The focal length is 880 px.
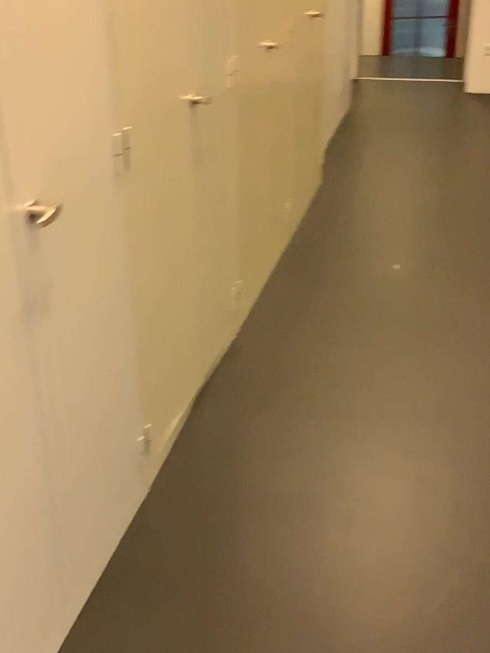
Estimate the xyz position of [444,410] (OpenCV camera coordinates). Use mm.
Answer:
(633, 267, 2762)

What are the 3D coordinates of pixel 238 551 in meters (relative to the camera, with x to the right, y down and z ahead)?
(-0.02, 0.56, 2.20)

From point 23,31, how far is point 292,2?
8.62 ft

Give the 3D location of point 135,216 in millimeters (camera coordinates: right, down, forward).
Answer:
(-264, -265, 2136)

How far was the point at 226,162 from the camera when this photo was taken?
2.96 m

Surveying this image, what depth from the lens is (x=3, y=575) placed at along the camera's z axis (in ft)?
5.39

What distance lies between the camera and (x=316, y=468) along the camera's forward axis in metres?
2.51

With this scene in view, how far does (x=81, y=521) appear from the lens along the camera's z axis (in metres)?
2.00

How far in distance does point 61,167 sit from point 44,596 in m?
0.88

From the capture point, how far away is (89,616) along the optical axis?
2.02 meters

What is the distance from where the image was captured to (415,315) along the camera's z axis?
339 cm

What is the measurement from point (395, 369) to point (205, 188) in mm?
901

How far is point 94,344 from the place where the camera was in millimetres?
1966

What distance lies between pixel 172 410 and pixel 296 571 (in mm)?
706

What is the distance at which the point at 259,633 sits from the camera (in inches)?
76.7

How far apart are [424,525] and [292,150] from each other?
234 centimetres

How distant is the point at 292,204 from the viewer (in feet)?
13.9

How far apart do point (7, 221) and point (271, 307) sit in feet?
6.60
